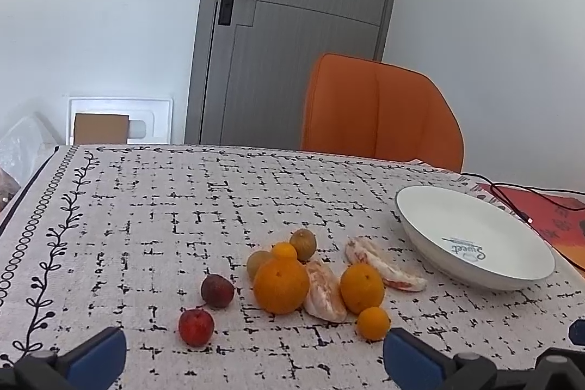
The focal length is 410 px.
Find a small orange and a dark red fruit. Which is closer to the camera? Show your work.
Small orange: pixel (361, 285), depth ≈ 29.5 cm
Dark red fruit: pixel (195, 322), depth ≈ 25.4 cm
Comparison: 25.4 < 29.5
Closer: dark red fruit
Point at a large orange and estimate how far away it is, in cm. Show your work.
Position in the image: (282, 278)
Endpoints: (281, 257), (281, 314)
Span in the image = 314 - 257 = 57 px
Actual span ≈ 4.1 cm
Depth = focal length * actual span / span in the image = 410 * 4.1 / 57 = 29.5 cm
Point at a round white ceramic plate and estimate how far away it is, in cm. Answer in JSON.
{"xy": [470, 238], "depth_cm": 45.1}
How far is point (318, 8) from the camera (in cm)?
160.7
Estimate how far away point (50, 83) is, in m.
1.515
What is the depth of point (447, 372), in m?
0.089
